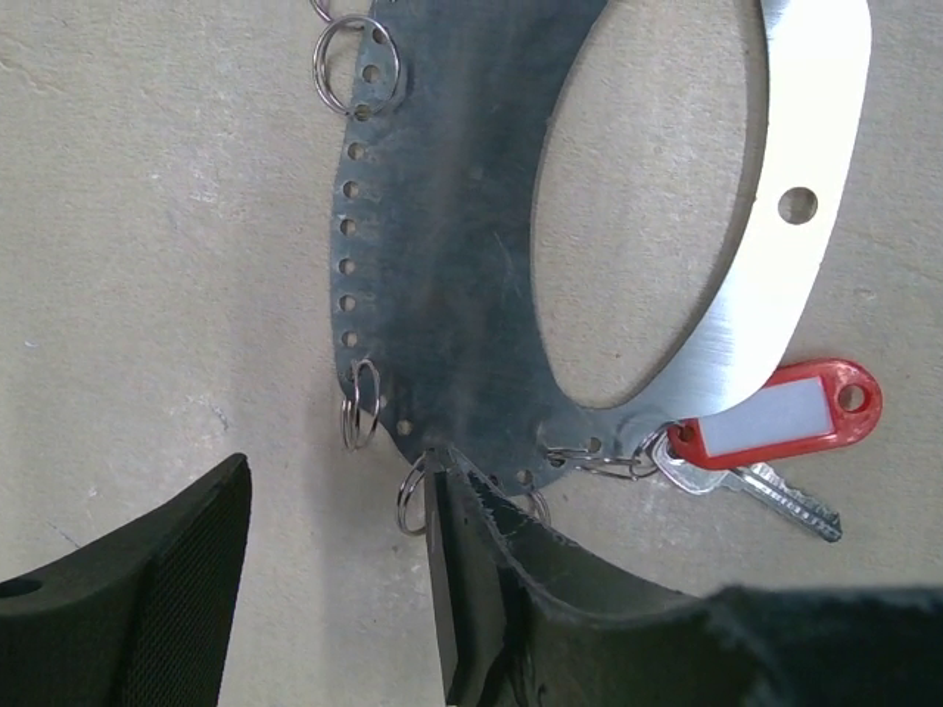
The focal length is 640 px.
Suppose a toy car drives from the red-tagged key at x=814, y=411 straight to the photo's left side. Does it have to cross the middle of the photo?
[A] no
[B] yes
[B] yes
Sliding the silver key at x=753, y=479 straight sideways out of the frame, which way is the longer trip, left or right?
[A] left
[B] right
[A] left
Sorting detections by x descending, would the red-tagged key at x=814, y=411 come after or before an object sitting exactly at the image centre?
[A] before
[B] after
[A] before
